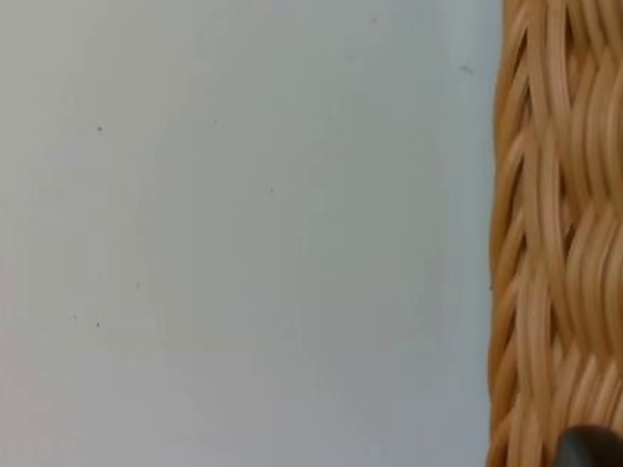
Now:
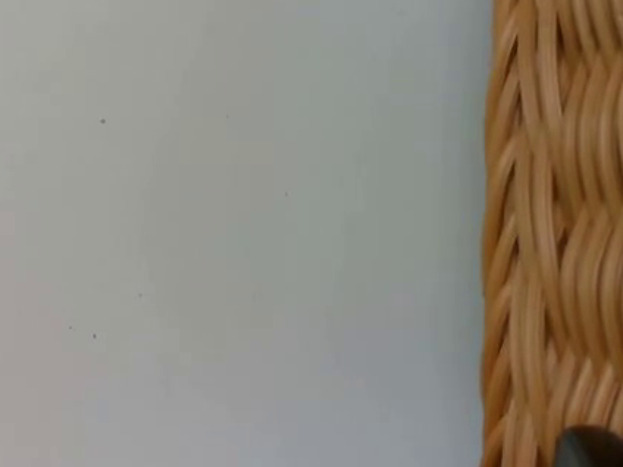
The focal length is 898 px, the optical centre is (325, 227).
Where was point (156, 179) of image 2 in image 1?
[144, 168]
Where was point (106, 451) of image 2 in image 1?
[107, 417]
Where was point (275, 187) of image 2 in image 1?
[256, 172]
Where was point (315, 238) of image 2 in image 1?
[295, 219]
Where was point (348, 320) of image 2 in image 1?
[330, 294]
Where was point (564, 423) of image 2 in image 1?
moved
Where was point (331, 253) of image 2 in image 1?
[311, 232]
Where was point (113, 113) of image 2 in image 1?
[103, 108]
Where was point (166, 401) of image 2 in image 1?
[161, 371]
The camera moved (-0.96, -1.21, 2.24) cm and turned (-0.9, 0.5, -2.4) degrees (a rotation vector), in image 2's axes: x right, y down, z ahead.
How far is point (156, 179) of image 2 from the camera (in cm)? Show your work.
Same point in image 1: (144, 168)
Lens distortion: small
Without the rotation = (144, 168) rotated by (0.9, -0.5, 2.4) degrees = (139, 146)
Shift in y = 146 − 179 = -33 px
Pixels from centre = 146 − 227 = -81 px
Depth = (focal length × move down − pixels from centre × move ahead) ÷ shift = (898 × (-1.21) − (-81) × 2.24) ÷ (-33) = (-1086.58 − (-181.44)) ÷ (-33) = -905.14 ÷ (-33) = 27.4 cm
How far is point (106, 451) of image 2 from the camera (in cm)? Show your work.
Same point in image 1: (107, 417)
Lens distortion: small
Without the rotation = (107, 417) rotated by (0.9, -0.5, 2.4) degrees = (92, 393)
Shift in y = 393 − 451 = -58 px
Pixels from centre = 393 − 227 = 166 px
Depth = (focal length × move down − pixels from centre × move ahead) ÷ shift = (898 × (-1.21) − 166 × 2.24) ÷ (-58) = (-1086.58 − 371.84) ÷ (-58) = -1458.42 ÷ (-58) = 25.1 cm
